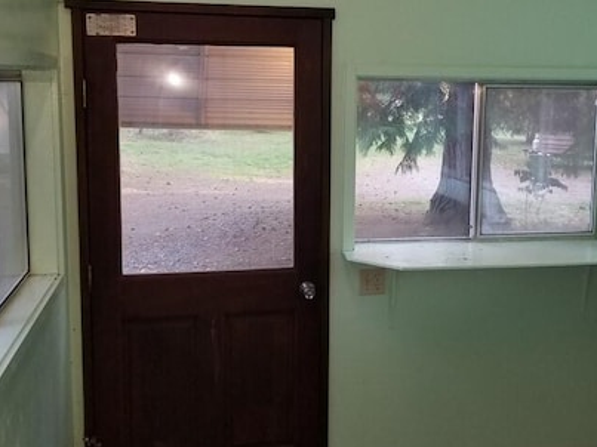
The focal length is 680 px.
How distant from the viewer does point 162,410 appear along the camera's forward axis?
2.86 m

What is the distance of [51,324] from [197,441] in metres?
0.88

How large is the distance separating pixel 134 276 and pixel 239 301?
43 cm

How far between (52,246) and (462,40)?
1778 millimetres

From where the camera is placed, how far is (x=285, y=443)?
9.74 feet

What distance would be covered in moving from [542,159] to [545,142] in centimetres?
7

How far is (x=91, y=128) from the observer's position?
2588 mm

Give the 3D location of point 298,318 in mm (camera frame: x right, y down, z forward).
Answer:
(2, 396, 2870)

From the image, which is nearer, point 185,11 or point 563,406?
point 185,11

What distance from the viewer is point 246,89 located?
266 cm

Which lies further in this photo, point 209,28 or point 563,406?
point 563,406

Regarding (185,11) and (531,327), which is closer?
(185,11)

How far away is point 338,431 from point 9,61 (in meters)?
2.02

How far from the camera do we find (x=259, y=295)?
2.82 metres

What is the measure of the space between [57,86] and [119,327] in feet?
3.19

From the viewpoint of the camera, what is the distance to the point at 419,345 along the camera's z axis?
2.95 m

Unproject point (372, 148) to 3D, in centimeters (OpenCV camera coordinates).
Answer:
(31, -31, 283)

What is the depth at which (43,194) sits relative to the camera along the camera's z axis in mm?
2454

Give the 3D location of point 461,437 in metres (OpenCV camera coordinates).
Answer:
(0.73, 0.95, 3.06)

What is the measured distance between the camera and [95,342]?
2.77 m

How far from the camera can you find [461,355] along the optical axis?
2.98 m
